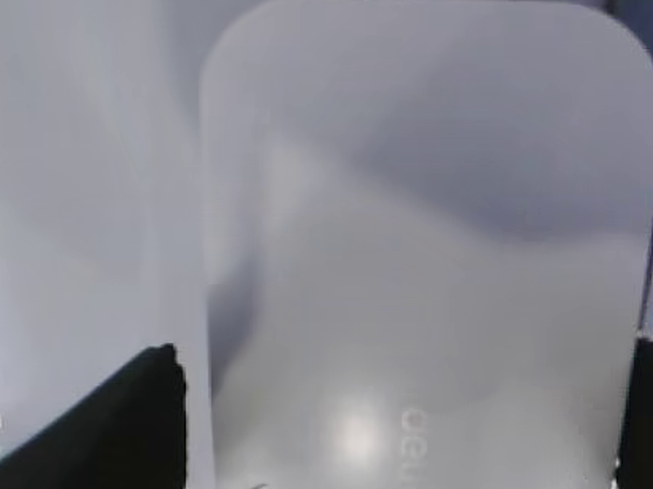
left-right and up-down from the gripper's centerline to the eraser: right by 0.4 cm, then up by 1.7 cm
the eraser camera range: 11.0 cm
